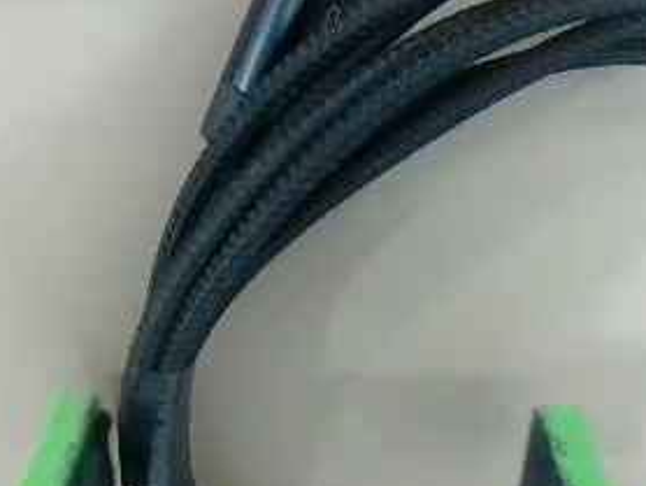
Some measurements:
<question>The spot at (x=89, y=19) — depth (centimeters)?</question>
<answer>~13 cm</answer>
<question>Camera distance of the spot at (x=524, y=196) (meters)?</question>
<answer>~0.14 m</answer>
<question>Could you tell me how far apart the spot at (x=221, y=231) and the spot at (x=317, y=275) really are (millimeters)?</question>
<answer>~29 mm</answer>
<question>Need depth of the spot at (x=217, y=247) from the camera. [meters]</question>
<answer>~0.12 m</answer>
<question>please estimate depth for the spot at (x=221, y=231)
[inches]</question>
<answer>~5 in</answer>
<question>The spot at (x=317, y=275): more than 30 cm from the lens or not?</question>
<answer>no</answer>
